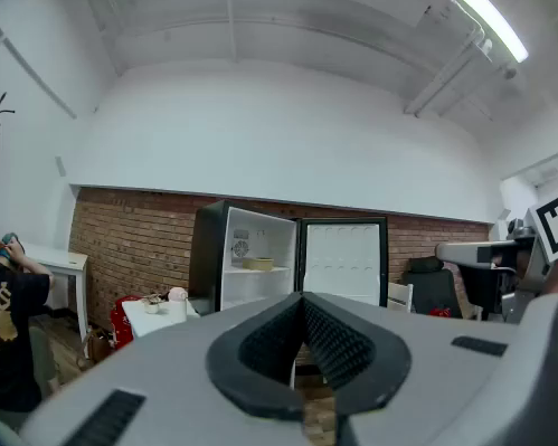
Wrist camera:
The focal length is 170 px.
### At which pixel can you see a tan container, and how far away, in m?
258,264, 0.70 metres

### depth of the spot at 305,146
Tell me briefly.
The camera is 1.29 metres from the spot at 305,146.

